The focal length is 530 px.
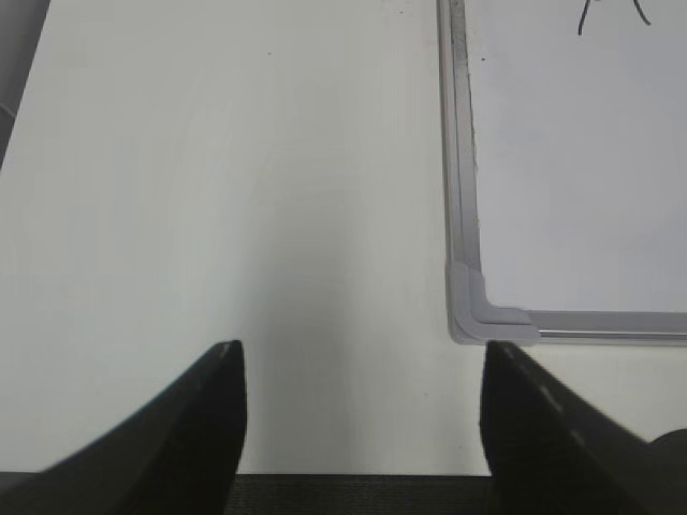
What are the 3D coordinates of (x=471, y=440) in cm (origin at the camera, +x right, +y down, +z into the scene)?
(7.2, 11.2, 29.7)

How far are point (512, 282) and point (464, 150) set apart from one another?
9.8 centimetres

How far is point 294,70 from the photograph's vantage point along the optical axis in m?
0.407

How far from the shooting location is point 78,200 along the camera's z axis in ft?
1.236

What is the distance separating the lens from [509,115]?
1.220 feet

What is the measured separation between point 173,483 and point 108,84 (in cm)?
40.2

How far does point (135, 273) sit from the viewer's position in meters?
0.352

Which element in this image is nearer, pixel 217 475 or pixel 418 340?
pixel 217 475

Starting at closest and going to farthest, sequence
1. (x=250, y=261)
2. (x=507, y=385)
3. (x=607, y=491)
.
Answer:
1. (x=607, y=491)
2. (x=507, y=385)
3. (x=250, y=261)

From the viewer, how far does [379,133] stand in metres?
0.379

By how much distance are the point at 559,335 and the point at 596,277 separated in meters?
0.044

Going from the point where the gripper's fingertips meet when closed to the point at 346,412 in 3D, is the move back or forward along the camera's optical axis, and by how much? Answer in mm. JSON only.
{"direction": "forward", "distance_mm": 188}

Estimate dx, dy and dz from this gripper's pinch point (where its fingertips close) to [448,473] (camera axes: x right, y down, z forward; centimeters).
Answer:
(5.5, 9.3, 17.2)

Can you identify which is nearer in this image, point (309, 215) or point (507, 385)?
point (507, 385)

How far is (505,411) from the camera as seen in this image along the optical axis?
10.3 cm

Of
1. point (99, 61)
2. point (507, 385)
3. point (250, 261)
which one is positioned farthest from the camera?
point (99, 61)

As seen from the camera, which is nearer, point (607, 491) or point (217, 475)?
point (607, 491)

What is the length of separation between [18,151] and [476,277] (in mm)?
343

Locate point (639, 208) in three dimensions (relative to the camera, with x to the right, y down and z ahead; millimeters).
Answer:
(187, -20, 338)

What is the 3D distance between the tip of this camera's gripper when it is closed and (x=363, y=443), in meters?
0.198

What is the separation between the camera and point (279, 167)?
14.76 inches

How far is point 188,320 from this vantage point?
1.104 feet

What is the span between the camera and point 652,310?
313 millimetres

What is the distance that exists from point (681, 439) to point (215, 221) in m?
0.305

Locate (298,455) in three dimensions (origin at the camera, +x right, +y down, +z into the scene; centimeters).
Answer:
(-2.5, 12.2, 30.1)

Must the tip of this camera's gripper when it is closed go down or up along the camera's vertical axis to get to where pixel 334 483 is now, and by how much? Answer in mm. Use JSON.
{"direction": "down", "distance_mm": 100}

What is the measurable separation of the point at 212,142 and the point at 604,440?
1.153 ft
